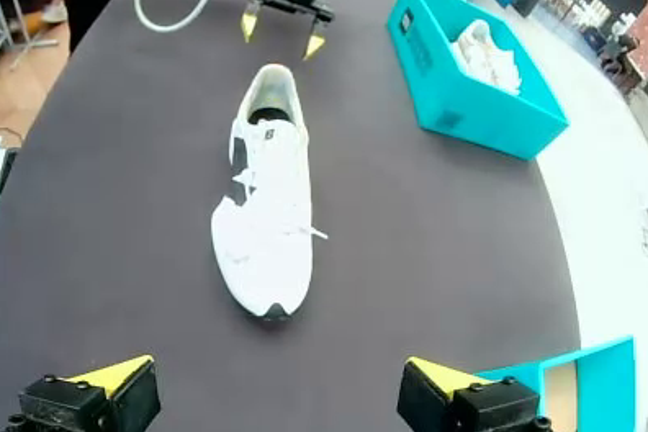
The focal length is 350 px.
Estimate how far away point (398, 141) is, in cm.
52.2
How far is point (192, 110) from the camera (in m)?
0.474
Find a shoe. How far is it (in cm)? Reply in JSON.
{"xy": [262, 229], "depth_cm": 34.5}
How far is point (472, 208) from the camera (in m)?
0.499
